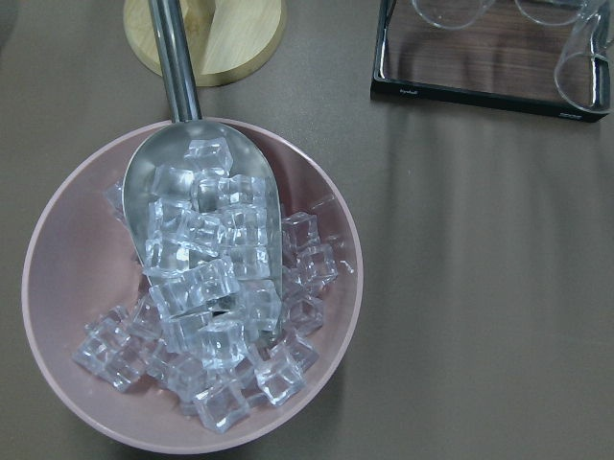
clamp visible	nope
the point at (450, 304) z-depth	35.7 centimetres
